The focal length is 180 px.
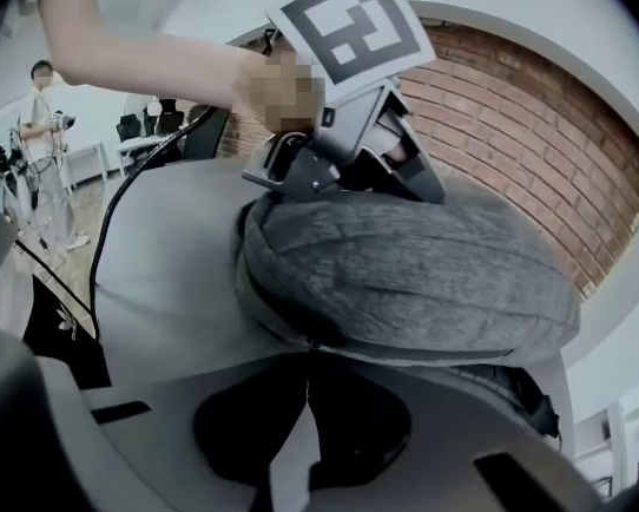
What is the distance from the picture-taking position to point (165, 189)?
312 millimetres

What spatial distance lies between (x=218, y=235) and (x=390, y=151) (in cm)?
23.5

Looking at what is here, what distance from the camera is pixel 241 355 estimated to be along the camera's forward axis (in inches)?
4.97

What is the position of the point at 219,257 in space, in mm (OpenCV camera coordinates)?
(-124, 1, 203)

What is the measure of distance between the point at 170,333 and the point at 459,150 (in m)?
0.791

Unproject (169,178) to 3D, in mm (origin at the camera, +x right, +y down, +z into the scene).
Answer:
(-389, -208, 360)

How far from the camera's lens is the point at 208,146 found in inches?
39.11

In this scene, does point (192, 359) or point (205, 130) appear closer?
point (192, 359)

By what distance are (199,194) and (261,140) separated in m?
0.887

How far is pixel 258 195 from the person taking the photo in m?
0.370

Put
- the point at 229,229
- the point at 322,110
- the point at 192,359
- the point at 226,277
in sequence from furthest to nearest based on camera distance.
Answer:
the point at 229,229 > the point at 226,277 > the point at 192,359 > the point at 322,110

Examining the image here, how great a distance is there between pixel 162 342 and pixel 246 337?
7.6cm

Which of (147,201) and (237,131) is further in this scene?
(237,131)

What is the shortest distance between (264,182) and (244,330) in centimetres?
13.1

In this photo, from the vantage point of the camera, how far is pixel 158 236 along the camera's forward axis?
20.2cm

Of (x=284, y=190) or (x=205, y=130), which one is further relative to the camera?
(x=205, y=130)

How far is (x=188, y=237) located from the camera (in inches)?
8.49

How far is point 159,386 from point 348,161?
0.209 meters

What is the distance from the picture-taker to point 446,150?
48.1 centimetres

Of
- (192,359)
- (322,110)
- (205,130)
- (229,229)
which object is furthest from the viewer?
(205,130)

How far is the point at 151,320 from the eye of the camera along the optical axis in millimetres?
120

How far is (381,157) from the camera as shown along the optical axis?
4.57 inches

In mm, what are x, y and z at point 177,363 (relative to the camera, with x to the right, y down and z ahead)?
(-112, 85, 103)
